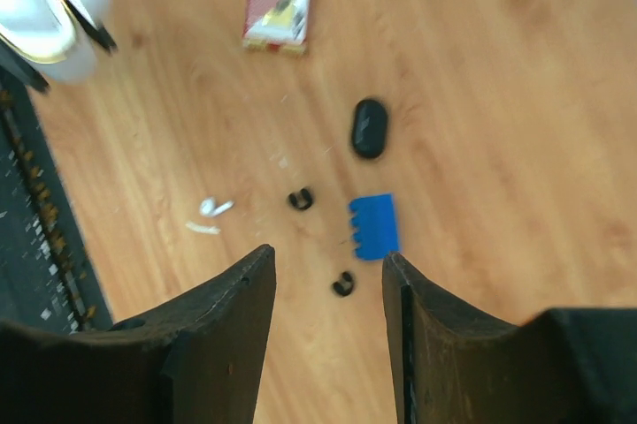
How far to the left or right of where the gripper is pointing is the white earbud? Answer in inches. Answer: 5.1 in left or so.
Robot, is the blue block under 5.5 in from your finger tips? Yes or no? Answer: no
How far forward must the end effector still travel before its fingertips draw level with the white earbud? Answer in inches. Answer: 6.4 in from the fingertips.
